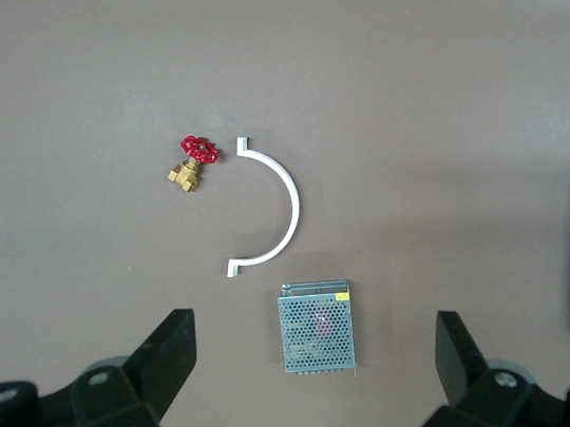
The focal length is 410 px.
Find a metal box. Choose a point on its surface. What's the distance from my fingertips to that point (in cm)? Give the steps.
Where the fingertips would meet: at (315, 332), depth: about 16.4 cm
Metal box: at (316, 328), depth: about 56.9 cm
Forward = object depth - fingertip depth = 56.9 - 16.4 = 40.5 cm
Right of the fingertips: about -2.5 cm
Down from the fingertips: about 14.7 cm
Total distance = sqrt(forward^2 + right^2 + down^2) = sqrt(40.5^2 + (-2.5)^2 + 14.7^2) = 43.2 cm
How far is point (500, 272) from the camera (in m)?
0.59
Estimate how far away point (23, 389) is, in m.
0.10
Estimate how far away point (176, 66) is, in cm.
57.7
